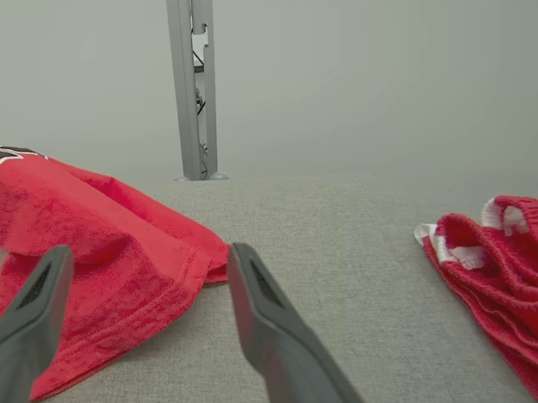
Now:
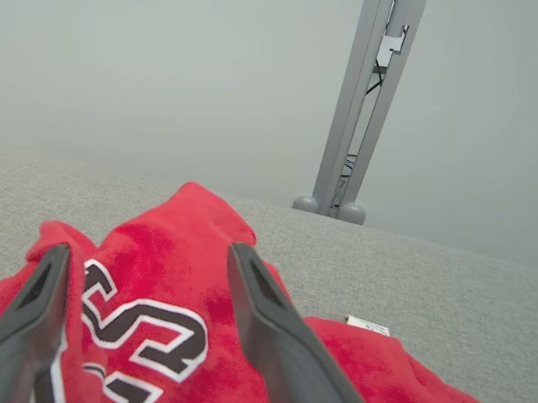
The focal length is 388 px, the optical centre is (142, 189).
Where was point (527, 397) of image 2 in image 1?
[293, 246]
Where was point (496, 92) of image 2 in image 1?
[285, 58]
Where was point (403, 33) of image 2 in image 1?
[205, 28]
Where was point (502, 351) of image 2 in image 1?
[281, 226]
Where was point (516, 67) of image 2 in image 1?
[292, 37]
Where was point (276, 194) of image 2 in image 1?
[158, 182]
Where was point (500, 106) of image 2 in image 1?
[292, 68]
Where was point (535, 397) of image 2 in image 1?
[298, 244]
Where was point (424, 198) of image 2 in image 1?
[267, 153]
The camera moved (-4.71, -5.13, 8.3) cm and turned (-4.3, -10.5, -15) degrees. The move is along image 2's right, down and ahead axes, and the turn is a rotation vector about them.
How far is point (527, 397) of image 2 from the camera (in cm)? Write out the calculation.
Match in image 1: (293, 246)
Lens distortion: too large to triangulate
Estimated depth ≈ 19.1 cm
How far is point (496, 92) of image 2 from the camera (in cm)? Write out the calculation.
Match in image 1: (285, 58)
Lens distortion: too large to triangulate
Estimated depth ≈ 45.0 cm
